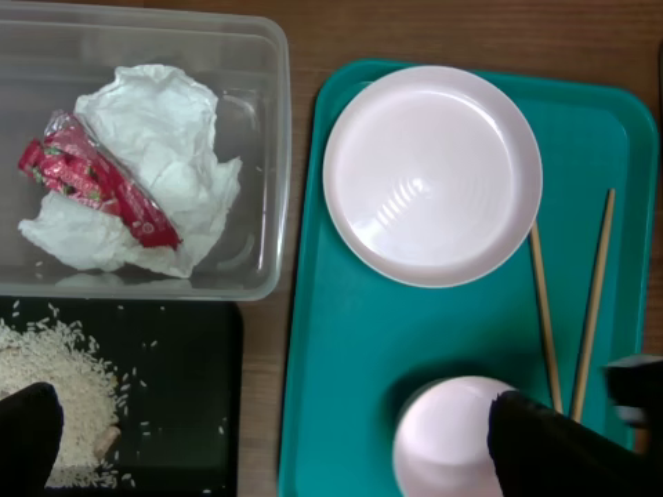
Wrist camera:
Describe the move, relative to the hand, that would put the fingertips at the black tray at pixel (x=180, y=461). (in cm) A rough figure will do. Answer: Left by 8 cm, then down by 26 cm, then forward by 19 cm.
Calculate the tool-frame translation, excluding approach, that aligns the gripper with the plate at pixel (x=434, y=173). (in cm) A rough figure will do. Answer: Right by 14 cm, then down by 4 cm.
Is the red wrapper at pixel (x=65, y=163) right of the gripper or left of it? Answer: Left.
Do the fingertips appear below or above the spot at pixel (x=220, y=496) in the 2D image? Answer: Above.
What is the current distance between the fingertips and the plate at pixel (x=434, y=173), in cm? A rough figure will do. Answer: 34 cm.
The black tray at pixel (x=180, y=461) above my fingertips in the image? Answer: No.
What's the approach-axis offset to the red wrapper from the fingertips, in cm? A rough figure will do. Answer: 27 cm.
